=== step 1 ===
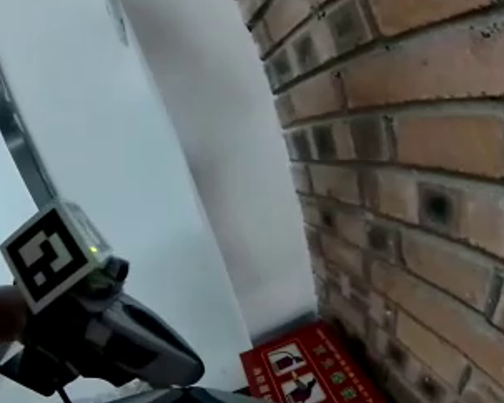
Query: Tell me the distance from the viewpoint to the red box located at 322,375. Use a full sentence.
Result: The depth of the red box located at 322,375 is 37.2 centimeters.
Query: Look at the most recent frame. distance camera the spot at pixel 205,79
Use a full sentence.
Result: In camera coordinates, the spot at pixel 205,79 has a depth of 41.4 centimeters.
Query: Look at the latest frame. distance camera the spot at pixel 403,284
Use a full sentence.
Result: From the look of it, the spot at pixel 403,284 is 29.5 centimeters from the camera.
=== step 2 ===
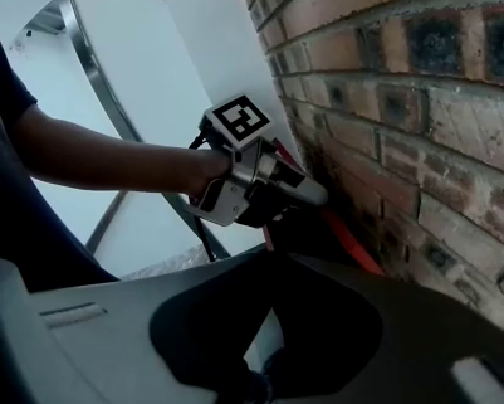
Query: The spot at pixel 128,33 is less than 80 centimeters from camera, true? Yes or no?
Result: yes
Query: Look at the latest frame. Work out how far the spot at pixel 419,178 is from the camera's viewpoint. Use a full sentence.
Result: The scene depth at the spot at pixel 419,178 is 15.9 centimeters.
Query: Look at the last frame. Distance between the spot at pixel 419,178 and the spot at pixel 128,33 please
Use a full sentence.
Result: Going straight from the spot at pixel 419,178 to the spot at pixel 128,33 covers 82.6 centimeters.
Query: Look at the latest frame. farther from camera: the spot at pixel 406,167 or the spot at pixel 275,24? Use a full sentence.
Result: Between the spot at pixel 406,167 and the spot at pixel 275,24, the object deeper in the scene is the spot at pixel 275,24.
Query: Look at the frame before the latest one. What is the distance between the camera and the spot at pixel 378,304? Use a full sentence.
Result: The range from the camera to the spot at pixel 378,304 is 35.1 centimeters.
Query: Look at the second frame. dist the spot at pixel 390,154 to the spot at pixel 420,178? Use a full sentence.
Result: The actual distance between the spot at pixel 390,154 and the spot at pixel 420,178 is close to 4.6 centimeters.
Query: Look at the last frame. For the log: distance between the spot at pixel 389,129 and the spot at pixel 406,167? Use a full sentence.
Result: The actual distance between the spot at pixel 389,129 and the spot at pixel 406,167 is close to 4.9 centimeters.
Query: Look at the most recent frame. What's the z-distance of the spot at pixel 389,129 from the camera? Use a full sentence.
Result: Relative to the camera, the spot at pixel 389,129 sits at a depth of 16.6 centimeters.
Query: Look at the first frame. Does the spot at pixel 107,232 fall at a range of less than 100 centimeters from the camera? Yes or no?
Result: yes
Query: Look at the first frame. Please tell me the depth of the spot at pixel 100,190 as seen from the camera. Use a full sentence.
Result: From the look of it, the spot at pixel 100,190 is 54.2 centimeters from the camera.
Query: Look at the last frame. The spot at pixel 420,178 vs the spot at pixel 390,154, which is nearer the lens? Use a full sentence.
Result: Out of the spot at pixel 420,178 and the spot at pixel 390,154, closest to the camera is the spot at pixel 420,178.
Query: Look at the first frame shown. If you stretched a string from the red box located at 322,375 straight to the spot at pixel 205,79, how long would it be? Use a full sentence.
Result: A straight line from the red box located at 322,375 to the spot at pixel 205,79 would be 53.3 centimeters long.
